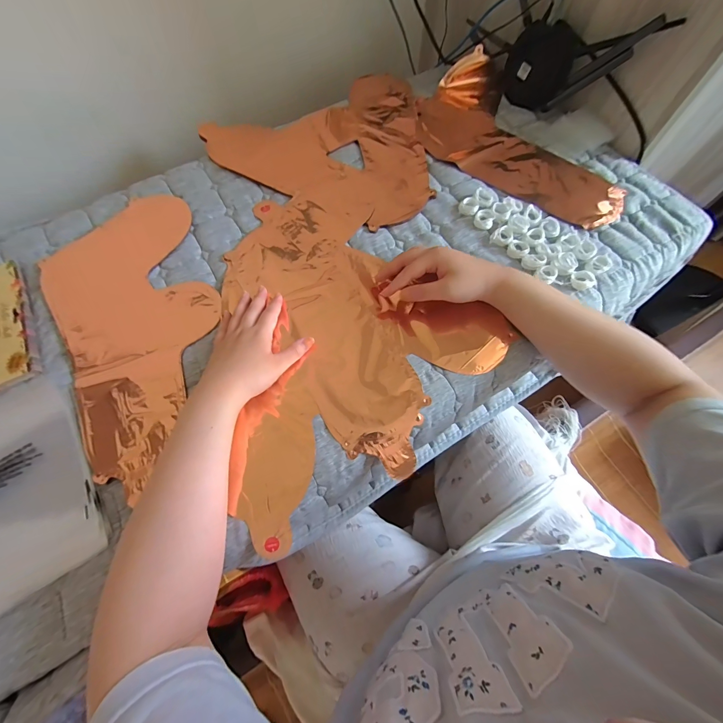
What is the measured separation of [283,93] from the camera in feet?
2.278

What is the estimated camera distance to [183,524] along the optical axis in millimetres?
295

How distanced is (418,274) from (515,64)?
489 millimetres

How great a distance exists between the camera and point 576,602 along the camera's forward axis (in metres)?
0.264

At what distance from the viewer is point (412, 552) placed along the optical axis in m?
0.538

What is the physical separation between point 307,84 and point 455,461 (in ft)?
2.729

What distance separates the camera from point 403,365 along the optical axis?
41.0 centimetres

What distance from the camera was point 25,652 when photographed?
11.59 inches

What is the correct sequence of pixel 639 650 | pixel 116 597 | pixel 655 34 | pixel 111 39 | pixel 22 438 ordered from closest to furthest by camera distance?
pixel 639 650, pixel 116 597, pixel 22 438, pixel 655 34, pixel 111 39

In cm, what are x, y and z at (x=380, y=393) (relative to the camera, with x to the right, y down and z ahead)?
(2.3, 3.9, 39.3)

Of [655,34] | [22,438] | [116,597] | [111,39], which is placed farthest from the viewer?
[111,39]

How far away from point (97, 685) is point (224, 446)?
0.194 m

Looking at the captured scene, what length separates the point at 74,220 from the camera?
51.0cm

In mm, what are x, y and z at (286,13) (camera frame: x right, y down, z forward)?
(-143, -662, 617)

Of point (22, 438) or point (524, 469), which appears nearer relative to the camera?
point (22, 438)

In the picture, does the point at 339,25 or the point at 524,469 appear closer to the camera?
the point at 524,469

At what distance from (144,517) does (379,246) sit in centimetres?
42.9

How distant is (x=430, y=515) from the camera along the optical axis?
0.644 meters

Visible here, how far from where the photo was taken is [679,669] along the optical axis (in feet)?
0.610

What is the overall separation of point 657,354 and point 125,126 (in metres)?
0.946

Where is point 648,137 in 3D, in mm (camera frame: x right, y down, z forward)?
(457, -357, 517)

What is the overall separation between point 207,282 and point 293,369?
0.187 meters

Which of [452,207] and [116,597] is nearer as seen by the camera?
[116,597]
